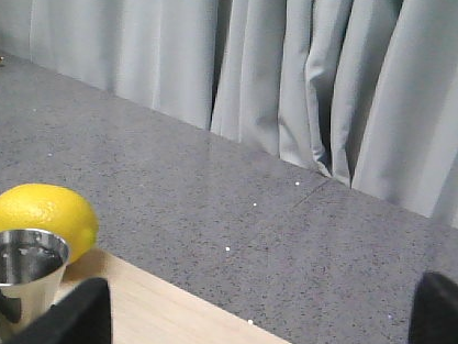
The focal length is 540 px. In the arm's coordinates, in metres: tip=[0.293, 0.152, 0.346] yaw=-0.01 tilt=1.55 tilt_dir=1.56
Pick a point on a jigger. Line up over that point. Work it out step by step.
Jigger: pixel (17, 270)
Where the gripper would land: below the picture
Offset right in the picture ≈ -0.117 m
Offset up in the picture ≈ 0.141 m
Picture right, in the arm's axes = (cos(yaw), sin(yaw)) = (cos(-0.01), sin(-0.01)) = (1.000, -0.010)
Picture up, in the arm's axes = (-sin(yaw), cos(yaw)) = (0.010, 1.000)
Move = offset right · picture right + offset up · picture up = -0.117 · (1.000, -0.010) + 0.141 · (0.010, 1.000) = (-0.116, 0.142) m
Goal = tip + move = (0.293, 0.152) + (-0.116, 0.142) = (0.177, 0.294) m
Length of the move = √((-0.116)² + 0.142²) = 0.183 m
Lined up before the move (within 0.02 m)? 0.183 ≥ 0.02, so no
